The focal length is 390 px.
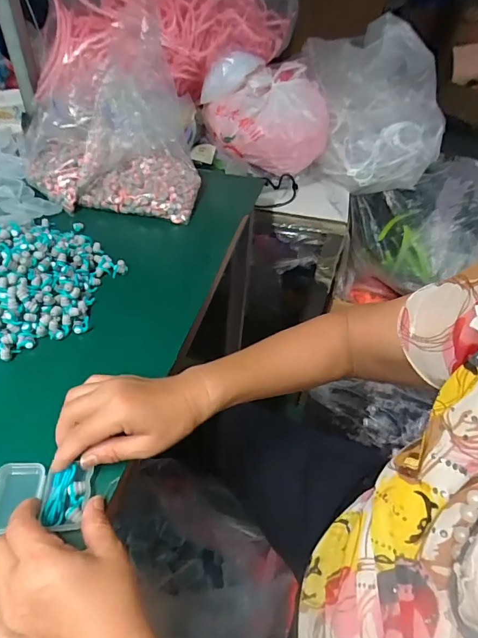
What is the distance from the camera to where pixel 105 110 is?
2.049ft

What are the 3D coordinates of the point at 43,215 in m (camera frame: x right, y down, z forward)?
(-0.309, -0.162, 0.616)

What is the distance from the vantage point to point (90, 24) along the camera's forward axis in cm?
72.9

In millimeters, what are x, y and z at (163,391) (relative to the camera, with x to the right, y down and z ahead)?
(-65, 63, 332)

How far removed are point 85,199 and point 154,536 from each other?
2.277 feet

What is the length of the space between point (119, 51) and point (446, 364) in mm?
736

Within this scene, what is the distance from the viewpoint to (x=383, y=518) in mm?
296

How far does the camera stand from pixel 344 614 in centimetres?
30.0

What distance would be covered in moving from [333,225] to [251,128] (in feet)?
0.832

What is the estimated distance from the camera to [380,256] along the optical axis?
0.929 meters

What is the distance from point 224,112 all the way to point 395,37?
0.364 meters

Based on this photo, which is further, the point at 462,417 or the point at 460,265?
the point at 460,265

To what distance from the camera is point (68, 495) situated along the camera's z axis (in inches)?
12.11

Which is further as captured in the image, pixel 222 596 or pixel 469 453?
pixel 222 596

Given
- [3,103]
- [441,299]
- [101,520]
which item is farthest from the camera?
[3,103]

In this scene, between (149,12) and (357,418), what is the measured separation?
91.2 cm

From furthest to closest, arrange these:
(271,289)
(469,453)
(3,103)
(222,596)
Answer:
(271,289)
(3,103)
(222,596)
(469,453)

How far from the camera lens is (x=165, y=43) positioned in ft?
2.485

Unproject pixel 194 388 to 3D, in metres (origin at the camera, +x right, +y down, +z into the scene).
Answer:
(-0.040, 0.062, 0.346)

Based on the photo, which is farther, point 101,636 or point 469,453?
point 469,453

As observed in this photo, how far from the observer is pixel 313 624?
334 mm

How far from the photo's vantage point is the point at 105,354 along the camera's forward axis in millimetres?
741

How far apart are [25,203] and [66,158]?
0.323 feet
